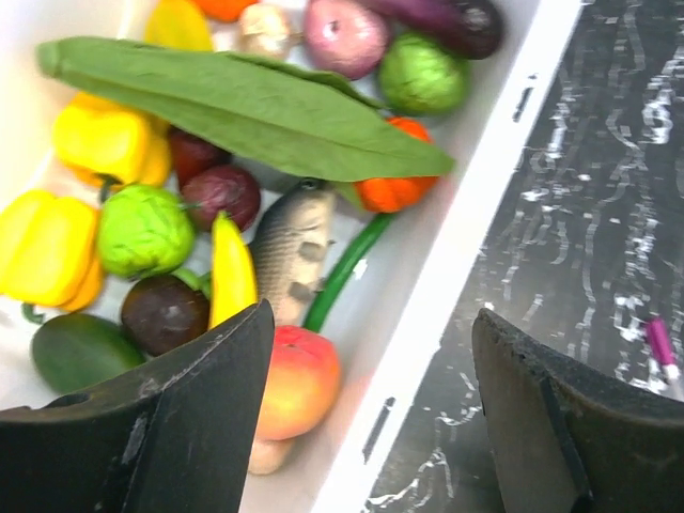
The maximum extent of the green leaf at x=242, y=107 is roughly 25.3 centimeters.
The fish at x=290, y=248 appears at a camera distance of 34.7 centimeters.
Between the green leaf at x=242, y=107 and the white tub at x=445, y=290, the object deeper in the scene is the green leaf.
The estimated width of the green leaf at x=242, y=107 is 6.8 centimeters.
